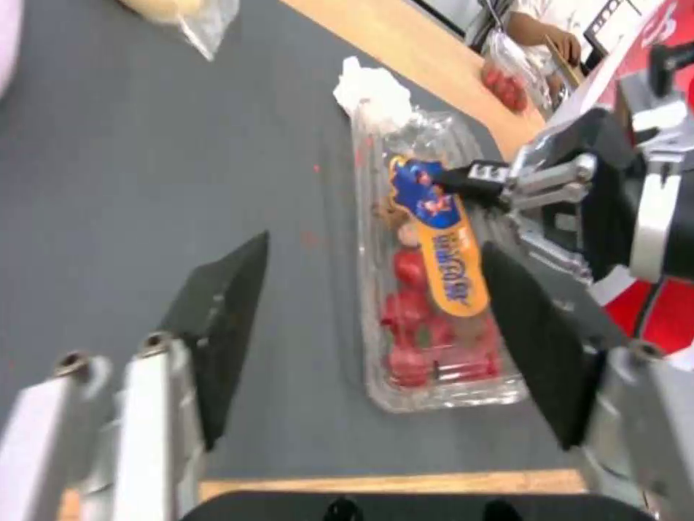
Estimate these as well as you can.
Tell which is farther away: point (542,445) or the box at (427,290).
[a] point (542,445) [b] the box at (427,290)
[a]

Which is at less depth: point (421,44) or point (676,25)?
[a] point (421,44) [b] point (676,25)
[b]

Is point (304,200) more in the foreground than point (52,261)?
[a] No [b] Yes
[a]

